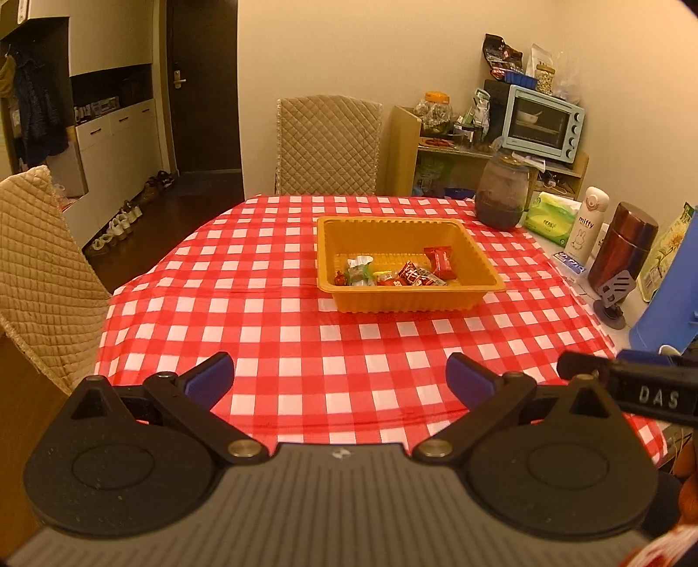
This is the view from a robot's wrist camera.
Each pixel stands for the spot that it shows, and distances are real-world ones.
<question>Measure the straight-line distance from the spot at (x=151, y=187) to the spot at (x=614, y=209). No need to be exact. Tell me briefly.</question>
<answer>roughly 11 feet</answer>
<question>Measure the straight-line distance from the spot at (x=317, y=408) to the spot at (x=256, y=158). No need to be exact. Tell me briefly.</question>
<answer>roughly 5 feet</answer>
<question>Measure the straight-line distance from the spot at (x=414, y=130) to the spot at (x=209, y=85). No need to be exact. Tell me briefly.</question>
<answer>roughly 8 feet</answer>
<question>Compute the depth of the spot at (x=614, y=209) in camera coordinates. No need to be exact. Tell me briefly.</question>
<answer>Estimated at 3 feet.</answer>
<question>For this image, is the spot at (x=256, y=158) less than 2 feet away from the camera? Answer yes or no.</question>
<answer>No</answer>
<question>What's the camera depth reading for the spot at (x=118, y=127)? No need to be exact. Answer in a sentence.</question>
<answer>I'd say 6 feet.</answer>
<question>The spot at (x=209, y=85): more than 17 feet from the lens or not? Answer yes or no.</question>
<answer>No</answer>
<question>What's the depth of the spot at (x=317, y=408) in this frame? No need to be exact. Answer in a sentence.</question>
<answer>Its depth is about 1 foot.</answer>
